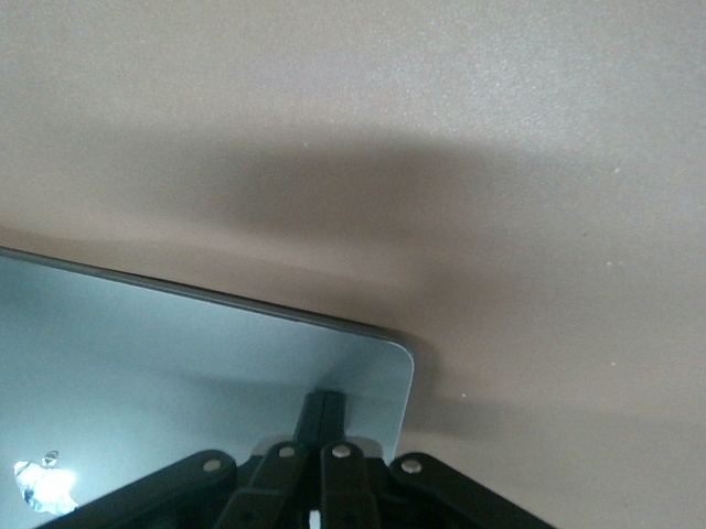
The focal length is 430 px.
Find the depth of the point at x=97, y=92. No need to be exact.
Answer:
6 inches
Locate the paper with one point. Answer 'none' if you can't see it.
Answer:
none
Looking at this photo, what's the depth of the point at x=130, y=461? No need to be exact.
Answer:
7 inches
